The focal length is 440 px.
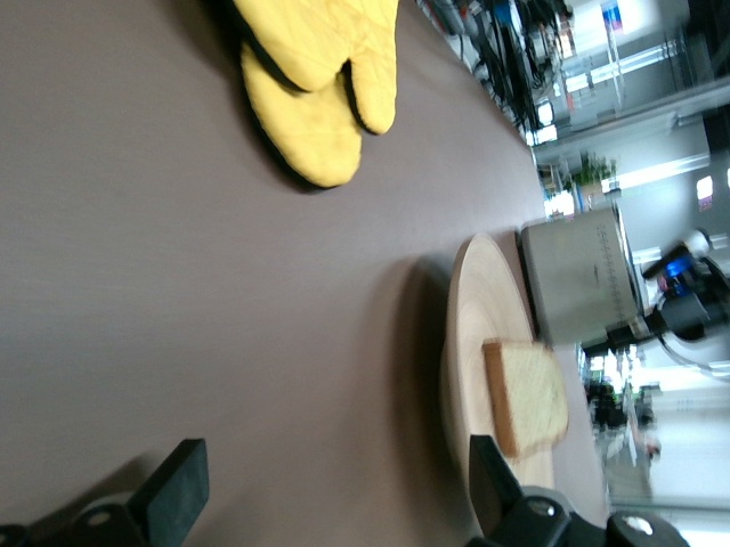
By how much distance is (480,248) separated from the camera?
422mm

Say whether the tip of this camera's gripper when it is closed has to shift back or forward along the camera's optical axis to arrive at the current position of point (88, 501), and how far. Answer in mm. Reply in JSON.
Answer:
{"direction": "back", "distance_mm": 42}

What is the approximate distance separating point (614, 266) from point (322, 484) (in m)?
0.714

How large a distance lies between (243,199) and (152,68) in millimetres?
62

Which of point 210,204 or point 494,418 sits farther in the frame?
point 494,418

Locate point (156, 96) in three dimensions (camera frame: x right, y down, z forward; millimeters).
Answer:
(-82, -71, 170)

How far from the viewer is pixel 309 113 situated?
235mm

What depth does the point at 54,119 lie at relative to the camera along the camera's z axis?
0.442ft

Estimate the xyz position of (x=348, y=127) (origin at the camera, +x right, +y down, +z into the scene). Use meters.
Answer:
(-0.012, -0.093, 0.271)

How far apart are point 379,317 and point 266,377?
4.60 inches

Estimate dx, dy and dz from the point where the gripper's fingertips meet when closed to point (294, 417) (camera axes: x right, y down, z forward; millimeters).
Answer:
(-24, 2, 39)

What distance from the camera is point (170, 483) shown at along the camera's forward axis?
12.2 centimetres

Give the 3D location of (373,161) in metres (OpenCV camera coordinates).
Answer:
(0.004, -0.090, 0.338)

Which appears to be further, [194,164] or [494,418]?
[494,418]

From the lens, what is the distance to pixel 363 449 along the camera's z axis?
9.68 inches

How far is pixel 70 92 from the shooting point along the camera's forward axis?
141mm

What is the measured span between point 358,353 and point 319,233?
75 mm

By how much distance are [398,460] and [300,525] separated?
0.098 meters

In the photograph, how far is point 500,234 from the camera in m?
0.725

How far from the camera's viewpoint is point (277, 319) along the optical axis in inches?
8.12

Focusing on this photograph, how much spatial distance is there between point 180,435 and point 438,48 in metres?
0.616

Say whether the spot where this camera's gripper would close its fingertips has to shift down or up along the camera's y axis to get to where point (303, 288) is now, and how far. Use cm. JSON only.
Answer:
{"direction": "up", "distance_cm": 5.7}

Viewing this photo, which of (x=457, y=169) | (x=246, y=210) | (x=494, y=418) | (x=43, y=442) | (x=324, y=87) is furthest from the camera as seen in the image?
(x=457, y=169)

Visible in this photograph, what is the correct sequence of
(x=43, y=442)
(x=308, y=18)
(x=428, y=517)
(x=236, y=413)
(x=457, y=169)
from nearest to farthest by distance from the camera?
1. (x=43, y=442)
2. (x=236, y=413)
3. (x=308, y=18)
4. (x=428, y=517)
5. (x=457, y=169)

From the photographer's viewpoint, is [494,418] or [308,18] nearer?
[308,18]

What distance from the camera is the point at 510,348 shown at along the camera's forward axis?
1.291ft

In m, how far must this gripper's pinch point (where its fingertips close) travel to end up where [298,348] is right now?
0.063
